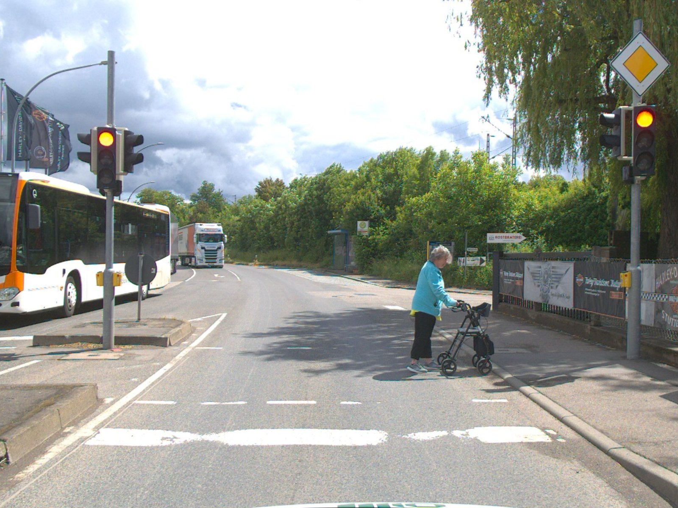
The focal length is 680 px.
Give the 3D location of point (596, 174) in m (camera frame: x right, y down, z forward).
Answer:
(8.03, -2.38, 21.19)

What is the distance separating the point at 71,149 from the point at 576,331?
30601mm

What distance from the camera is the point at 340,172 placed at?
63218 mm

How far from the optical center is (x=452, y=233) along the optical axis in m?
36.2

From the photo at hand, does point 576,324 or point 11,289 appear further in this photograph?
point 11,289

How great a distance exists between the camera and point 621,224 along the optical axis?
2096 centimetres

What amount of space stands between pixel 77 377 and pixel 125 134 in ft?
12.1

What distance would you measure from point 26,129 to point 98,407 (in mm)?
25637

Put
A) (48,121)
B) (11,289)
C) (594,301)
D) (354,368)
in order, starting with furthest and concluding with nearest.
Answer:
1. (48,121)
2. (11,289)
3. (594,301)
4. (354,368)

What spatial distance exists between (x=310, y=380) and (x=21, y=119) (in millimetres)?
25342

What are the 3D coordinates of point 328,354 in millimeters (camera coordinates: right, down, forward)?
(-149, 1409, 10068)

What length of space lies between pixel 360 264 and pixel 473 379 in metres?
37.7

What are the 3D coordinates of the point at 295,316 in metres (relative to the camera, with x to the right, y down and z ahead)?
(-1.01, 1.38, 16.06)

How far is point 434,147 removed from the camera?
42.2 meters

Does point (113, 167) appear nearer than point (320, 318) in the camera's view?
Yes

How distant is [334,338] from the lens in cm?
1192

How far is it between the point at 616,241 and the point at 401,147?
31829mm

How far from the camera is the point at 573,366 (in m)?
8.55

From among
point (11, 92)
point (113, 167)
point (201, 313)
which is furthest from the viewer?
point (11, 92)

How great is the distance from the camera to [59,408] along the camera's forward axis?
5872 millimetres

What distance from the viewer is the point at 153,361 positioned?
947 centimetres

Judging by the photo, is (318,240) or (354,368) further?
(318,240)

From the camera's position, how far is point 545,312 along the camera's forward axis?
13.8 metres
